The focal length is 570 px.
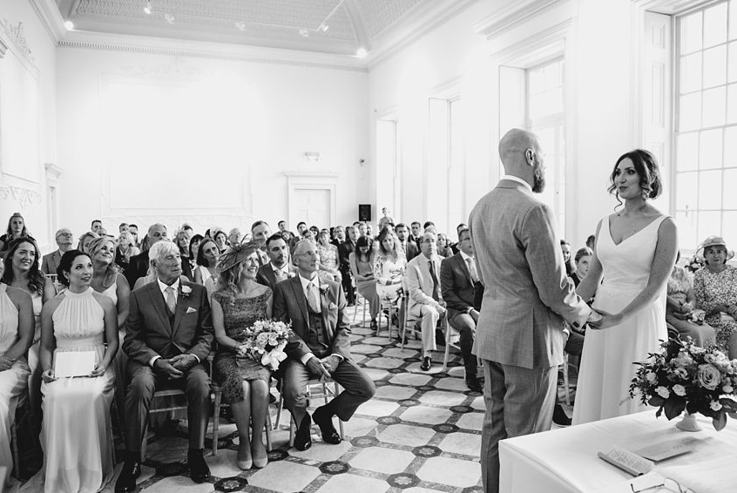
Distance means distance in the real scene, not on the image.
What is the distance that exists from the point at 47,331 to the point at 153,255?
816 millimetres

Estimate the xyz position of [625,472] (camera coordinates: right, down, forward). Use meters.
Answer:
(0.83, 0.73, 1.87)

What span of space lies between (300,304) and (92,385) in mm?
1433

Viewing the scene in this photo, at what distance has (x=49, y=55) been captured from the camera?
12.9m

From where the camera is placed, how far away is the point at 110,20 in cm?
1413

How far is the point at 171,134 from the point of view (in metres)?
14.8

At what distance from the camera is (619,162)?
2974mm

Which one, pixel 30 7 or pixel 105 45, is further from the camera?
pixel 105 45

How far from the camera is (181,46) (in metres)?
14.7

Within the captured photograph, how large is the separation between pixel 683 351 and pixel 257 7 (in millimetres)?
14859

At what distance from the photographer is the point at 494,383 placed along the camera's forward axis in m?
2.67

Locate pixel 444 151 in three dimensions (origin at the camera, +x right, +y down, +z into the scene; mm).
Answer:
(1777, -2225, 13375)

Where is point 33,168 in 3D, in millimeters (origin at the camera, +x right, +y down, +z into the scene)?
(-6371, -1483, 10888)

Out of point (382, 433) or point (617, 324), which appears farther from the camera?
point (382, 433)

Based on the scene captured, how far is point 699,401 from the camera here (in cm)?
213

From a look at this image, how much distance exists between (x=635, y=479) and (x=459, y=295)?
13.1 feet

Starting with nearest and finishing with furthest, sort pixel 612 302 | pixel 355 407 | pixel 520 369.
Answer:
pixel 520 369 < pixel 612 302 < pixel 355 407

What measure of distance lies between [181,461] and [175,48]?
1320cm

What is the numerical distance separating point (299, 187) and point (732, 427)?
1432 centimetres

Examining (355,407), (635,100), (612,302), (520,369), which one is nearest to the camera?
(520,369)

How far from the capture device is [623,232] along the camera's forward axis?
308 centimetres

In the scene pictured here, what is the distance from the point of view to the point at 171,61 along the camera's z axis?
48.3ft

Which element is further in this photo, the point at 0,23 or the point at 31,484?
the point at 0,23
